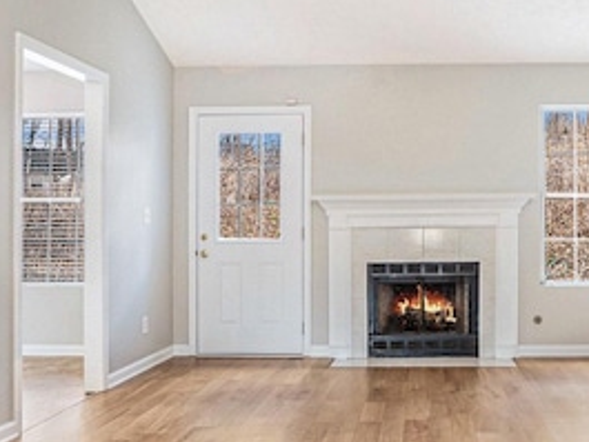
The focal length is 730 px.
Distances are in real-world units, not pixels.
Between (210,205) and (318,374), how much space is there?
72.4 inches

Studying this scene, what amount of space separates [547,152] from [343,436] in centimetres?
344

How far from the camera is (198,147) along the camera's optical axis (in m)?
6.46

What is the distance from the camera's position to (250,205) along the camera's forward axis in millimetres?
6368

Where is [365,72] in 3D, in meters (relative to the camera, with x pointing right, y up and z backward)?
(0.63, 1.26, -6.20)

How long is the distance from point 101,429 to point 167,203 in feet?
8.63

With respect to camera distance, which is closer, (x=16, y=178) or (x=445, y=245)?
(x=16, y=178)

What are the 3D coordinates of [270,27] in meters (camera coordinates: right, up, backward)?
(-0.16, 1.49, -5.79)

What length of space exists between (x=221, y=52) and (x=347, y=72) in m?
1.05

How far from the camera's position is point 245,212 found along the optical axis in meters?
6.37

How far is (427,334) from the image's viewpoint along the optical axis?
599cm

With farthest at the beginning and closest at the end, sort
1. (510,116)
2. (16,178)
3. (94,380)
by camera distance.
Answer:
1. (510,116)
2. (94,380)
3. (16,178)

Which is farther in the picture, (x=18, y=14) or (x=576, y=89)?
(x=576, y=89)

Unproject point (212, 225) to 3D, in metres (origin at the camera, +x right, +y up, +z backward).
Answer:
(-0.66, -0.04, -6.41)

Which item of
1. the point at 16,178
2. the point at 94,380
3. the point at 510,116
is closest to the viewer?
the point at 16,178

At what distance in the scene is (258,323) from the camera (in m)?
6.29

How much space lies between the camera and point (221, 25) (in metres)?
5.82

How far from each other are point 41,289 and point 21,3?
11.3 ft

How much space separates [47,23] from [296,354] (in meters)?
3.18

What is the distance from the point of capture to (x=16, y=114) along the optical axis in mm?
4117

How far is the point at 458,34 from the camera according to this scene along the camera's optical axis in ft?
18.5

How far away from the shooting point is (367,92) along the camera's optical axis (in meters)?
6.19
